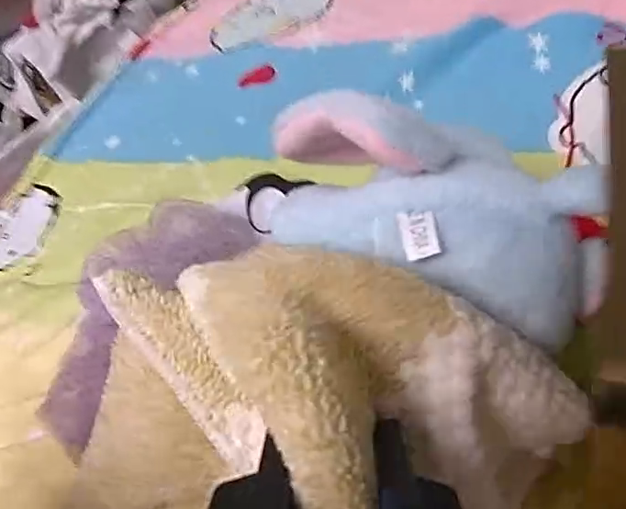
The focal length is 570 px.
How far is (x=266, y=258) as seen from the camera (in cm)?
13.2

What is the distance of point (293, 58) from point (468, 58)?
4.85 inches

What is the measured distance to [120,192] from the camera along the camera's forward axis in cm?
33.3

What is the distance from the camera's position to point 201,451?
14.4 centimetres

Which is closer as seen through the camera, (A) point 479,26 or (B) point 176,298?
(B) point 176,298

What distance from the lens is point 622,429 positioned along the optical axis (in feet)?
0.284

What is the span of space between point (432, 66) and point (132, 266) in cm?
19.9

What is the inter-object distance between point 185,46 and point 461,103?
0.821 feet

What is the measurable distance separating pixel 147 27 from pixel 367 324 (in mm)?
570

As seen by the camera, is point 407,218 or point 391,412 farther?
point 407,218

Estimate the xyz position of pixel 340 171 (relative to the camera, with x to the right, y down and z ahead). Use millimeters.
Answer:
(14, -42, 280)

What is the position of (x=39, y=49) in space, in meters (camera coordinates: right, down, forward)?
(-0.304, -0.232, 0.547)

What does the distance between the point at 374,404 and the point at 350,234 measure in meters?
0.047

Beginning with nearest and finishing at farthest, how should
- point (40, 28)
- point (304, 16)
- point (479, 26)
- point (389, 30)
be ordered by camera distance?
point (479, 26) < point (389, 30) < point (304, 16) < point (40, 28)

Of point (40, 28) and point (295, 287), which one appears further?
point (40, 28)

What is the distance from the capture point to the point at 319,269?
0.126 meters

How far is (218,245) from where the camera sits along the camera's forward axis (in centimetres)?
23.1

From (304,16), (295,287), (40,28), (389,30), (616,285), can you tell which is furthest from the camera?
(40,28)

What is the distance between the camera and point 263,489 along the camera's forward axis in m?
0.091

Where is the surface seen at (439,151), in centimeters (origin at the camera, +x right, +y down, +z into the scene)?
(3.2, -2.7, 14.2)

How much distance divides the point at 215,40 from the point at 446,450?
1.289ft

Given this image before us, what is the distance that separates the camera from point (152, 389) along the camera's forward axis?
0.488 feet

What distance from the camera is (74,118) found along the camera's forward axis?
0.403 metres
